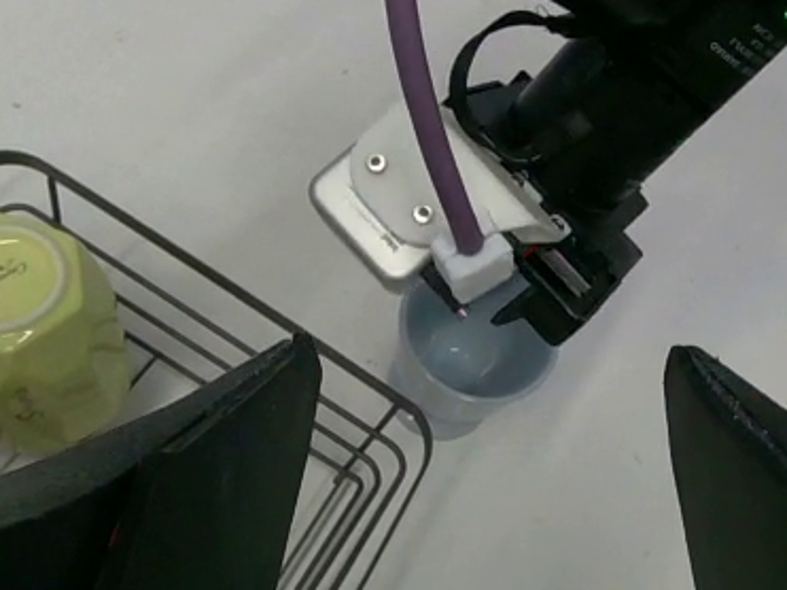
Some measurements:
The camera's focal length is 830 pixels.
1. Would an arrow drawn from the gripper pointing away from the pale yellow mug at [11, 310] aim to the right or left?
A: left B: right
B
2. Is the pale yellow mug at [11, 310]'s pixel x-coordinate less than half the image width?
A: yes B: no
A
